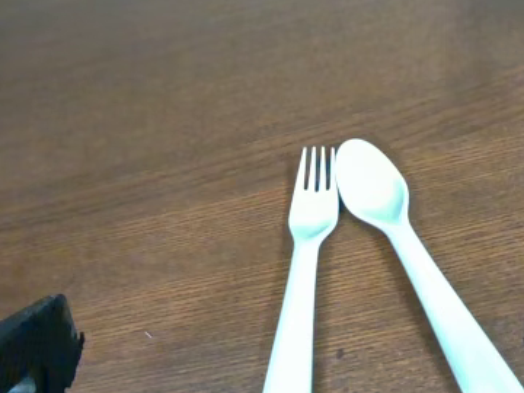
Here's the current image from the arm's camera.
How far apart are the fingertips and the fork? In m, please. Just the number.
0.152
